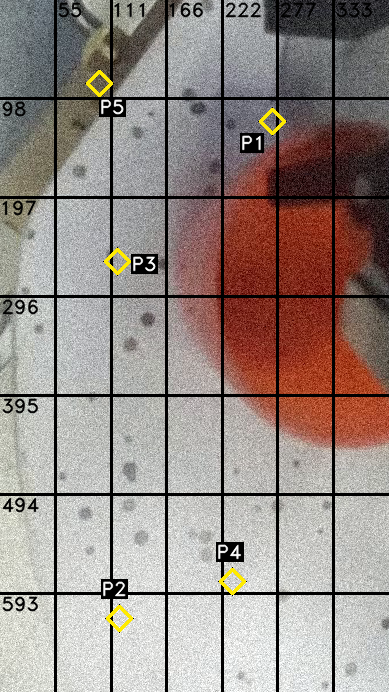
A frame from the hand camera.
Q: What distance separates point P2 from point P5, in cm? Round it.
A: 12
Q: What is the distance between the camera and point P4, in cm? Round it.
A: 19
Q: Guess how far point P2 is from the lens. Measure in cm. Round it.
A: 19
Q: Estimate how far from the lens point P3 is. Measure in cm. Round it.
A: 18
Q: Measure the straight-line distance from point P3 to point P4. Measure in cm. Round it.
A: 7
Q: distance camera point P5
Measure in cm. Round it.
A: 19
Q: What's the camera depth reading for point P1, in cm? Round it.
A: 18
